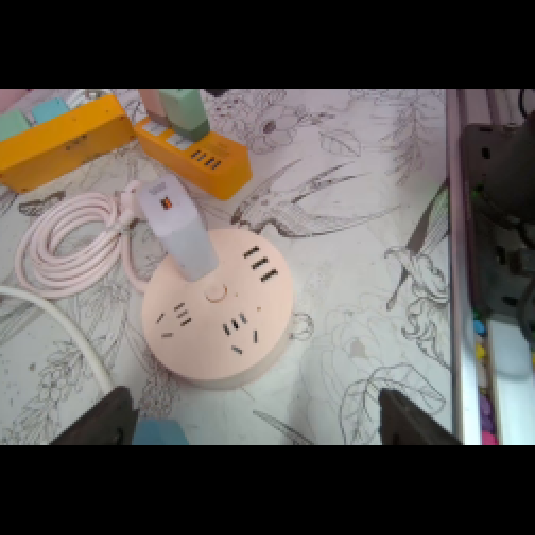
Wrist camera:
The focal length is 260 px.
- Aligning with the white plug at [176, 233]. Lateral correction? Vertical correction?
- Left 0.046 m, up 0.035 m
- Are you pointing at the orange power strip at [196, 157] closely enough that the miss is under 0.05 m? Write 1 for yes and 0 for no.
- 0
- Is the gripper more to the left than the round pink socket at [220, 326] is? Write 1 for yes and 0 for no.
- 0
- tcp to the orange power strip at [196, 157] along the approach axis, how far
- 0.210 m
